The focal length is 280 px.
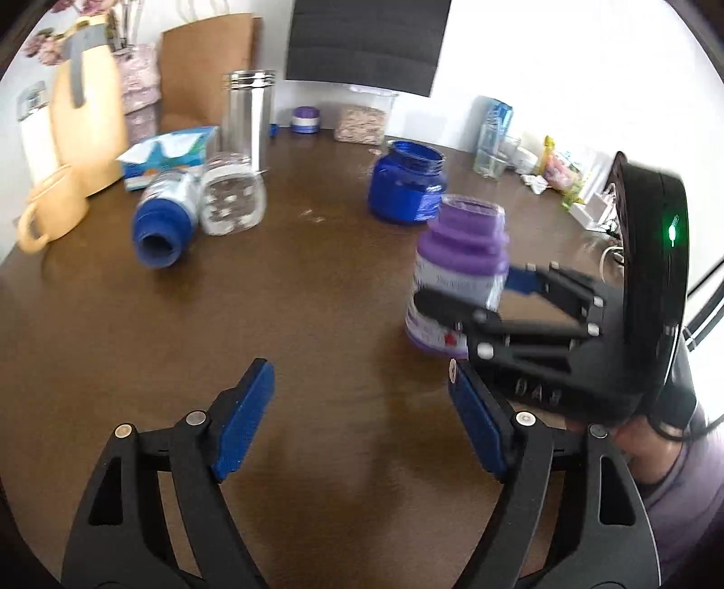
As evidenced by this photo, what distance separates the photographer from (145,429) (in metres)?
0.126

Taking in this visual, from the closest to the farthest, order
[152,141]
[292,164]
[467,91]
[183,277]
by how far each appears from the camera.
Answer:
1. [183,277]
2. [152,141]
3. [292,164]
4. [467,91]

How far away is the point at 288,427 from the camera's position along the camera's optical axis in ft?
0.506

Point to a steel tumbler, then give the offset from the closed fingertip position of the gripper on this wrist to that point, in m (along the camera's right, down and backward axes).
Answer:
[249,118], offset (-0.128, -0.234, -0.132)

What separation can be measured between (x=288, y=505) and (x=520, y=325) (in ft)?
0.519

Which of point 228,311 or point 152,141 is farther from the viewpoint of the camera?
point 152,141

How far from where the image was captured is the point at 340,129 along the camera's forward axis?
0.460 meters

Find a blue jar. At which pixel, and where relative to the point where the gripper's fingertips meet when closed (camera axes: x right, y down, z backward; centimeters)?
[407, 190], offset (5.1, -13.9, -15.1)

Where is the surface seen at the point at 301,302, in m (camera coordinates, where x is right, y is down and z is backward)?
(-0.047, 0.010, -0.220)

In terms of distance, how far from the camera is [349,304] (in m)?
0.227

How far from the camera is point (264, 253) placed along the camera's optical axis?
0.248 m

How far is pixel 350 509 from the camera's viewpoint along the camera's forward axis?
0.126 m

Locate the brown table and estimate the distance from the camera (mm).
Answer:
(317, 295), 227 mm

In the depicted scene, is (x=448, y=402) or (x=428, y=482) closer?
(x=428, y=482)

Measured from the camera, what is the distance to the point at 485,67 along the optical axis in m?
0.444

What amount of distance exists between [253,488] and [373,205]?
0.971 ft

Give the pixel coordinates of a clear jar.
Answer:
[233, 204]

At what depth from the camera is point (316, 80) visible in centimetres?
36.5

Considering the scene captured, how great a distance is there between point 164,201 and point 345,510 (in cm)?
26.4

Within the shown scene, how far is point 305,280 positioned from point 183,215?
0.124 meters

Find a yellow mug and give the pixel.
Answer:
[54,209]

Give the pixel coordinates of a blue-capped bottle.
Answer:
(165, 222)

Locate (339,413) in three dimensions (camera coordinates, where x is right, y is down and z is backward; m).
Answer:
(-0.013, 0.079, -0.166)
